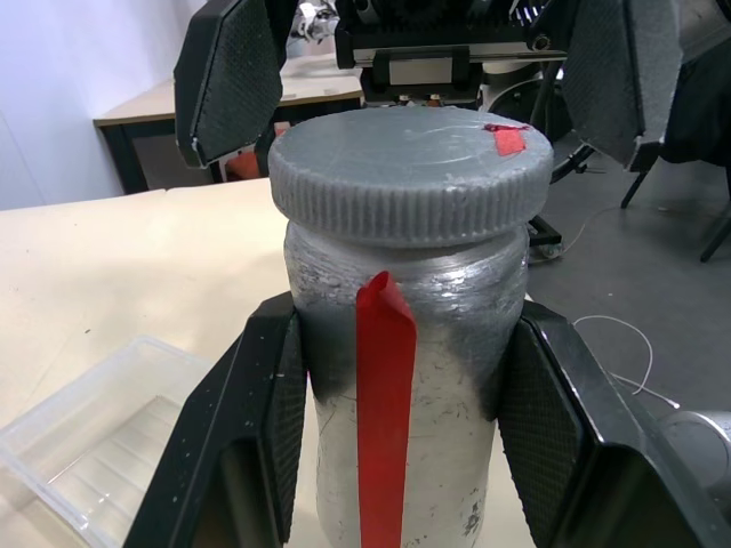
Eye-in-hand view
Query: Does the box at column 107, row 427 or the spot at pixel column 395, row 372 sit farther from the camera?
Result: The box at column 107, row 427.
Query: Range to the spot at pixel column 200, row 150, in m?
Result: Approx. 0.082 meters.
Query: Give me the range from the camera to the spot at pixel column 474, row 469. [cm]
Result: Approx. 8.9 centimeters.
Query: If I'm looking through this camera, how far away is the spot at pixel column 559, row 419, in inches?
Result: Approx. 2.5 inches.
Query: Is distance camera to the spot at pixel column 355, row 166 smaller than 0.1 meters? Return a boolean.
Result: True
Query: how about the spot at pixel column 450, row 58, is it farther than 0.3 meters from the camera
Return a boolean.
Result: False
